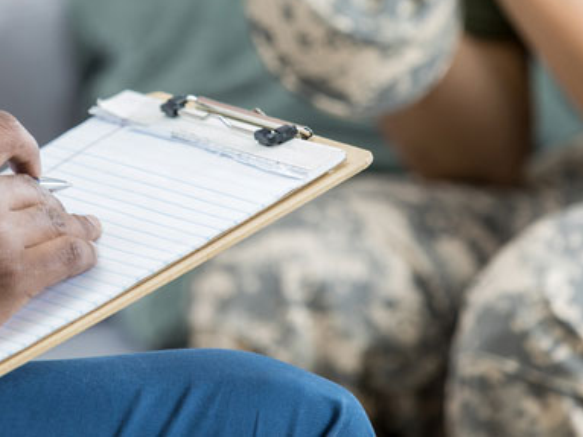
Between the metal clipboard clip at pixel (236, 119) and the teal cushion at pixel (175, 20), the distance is 0.85 metres.
